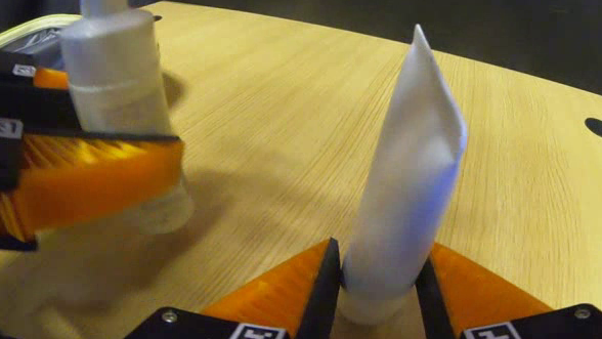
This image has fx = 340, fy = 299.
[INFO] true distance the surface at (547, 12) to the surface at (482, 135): 253 mm
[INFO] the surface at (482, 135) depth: 315 mm
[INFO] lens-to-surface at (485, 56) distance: 431 mm
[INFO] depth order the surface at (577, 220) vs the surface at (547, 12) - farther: the surface at (547, 12)
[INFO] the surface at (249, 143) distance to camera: 315 mm
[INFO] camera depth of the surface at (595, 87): 363 mm
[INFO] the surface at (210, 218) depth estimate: 244 mm
